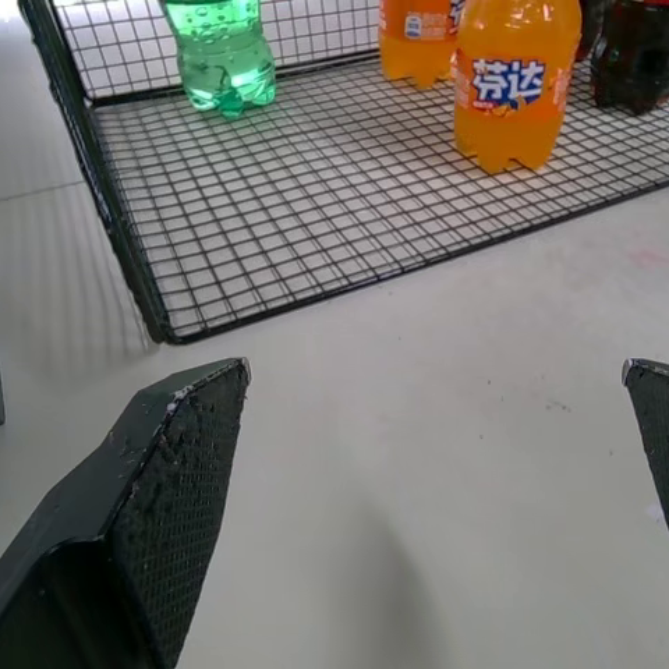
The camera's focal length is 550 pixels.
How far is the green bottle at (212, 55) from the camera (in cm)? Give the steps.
Actual size ~ 5.7 cm
Edge pixels: (178, 64), (265, 42)
Size in the image = sqrt((265 - 178)**2 + (64 - 42)**2) = 90 px
Distance from the camera = focal length * actual size / size in the image = 550 * 5.7 / 90 = 34.8 cm
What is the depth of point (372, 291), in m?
0.241
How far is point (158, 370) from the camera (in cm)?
20.7
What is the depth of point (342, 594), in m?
0.146
